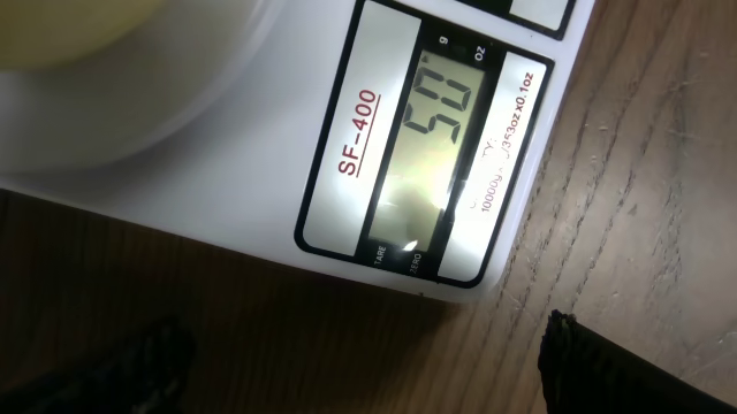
Estimate the left/right move needed to align the gripper with the display near 446,85. Answer in inches.
0.8 to the right
Measure the sideways offset of the pale-yellow bowl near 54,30 from the jaws. Answer in inches.
2.4 to the left
How far must the jaws travel forward to reach the level of the pale-yellow bowl? Answer in inches.
0.4
you're the gripper. is the white scale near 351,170 less than 3 inches from your fingertips? Reply YES or NO.
YES
how far ahead along the gripper direction is the display near 446,85
Answer in inches.
1.3
